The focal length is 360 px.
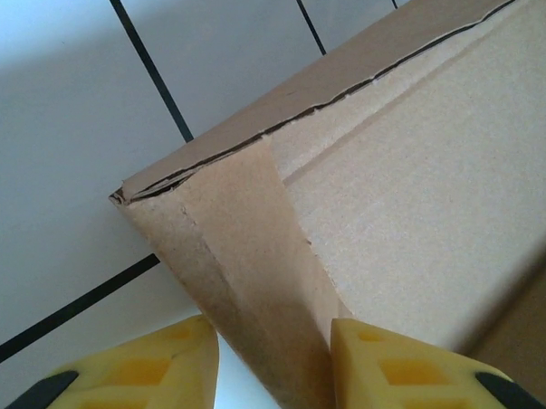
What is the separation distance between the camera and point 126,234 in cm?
11.6

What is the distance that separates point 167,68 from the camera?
0.446 ft

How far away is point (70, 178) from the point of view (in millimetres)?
109

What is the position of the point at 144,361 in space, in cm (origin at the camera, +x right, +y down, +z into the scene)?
(-2.6, 3.2, 7.2)

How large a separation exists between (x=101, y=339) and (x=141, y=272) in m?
0.02

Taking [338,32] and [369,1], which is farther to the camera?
[369,1]

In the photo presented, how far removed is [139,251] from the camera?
118mm

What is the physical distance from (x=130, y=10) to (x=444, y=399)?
5.94 inches

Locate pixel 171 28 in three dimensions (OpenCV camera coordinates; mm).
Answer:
(-40, -70, 140)

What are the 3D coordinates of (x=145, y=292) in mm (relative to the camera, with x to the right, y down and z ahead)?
(-42, 29, 116)

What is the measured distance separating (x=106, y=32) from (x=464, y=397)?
145 mm

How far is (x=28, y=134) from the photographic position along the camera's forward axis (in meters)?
0.10

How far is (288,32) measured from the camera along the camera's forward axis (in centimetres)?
18.1

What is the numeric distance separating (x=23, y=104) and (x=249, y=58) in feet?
0.30

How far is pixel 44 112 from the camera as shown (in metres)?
0.11

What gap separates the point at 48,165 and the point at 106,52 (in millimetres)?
45

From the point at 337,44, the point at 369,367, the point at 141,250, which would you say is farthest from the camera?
the point at 337,44

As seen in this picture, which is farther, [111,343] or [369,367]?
[111,343]

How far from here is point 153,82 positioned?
0.13m

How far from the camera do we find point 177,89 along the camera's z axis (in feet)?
0.45

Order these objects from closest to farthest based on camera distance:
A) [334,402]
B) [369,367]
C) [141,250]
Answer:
[369,367], [334,402], [141,250]

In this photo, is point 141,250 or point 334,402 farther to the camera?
point 141,250

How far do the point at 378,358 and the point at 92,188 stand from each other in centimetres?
9.6
